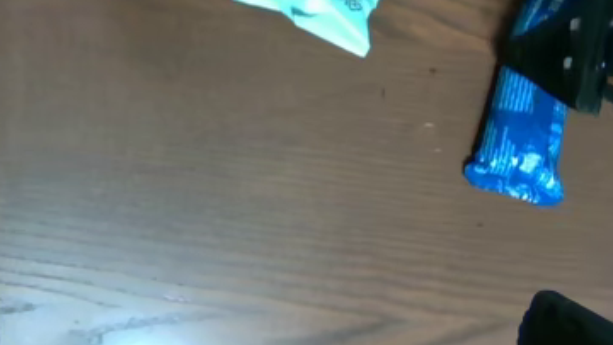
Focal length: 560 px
Along the viewing direction, how far away is the surface at (520,291), in cm?
Approximately 39.8 centimetres.
what is distance of the surface at (256,150) to the camera
(in cm)
Approximately 33.5 centimetres.
Is the surface at (365,184) at a shallower depth than the surface at (85,252)?
No.
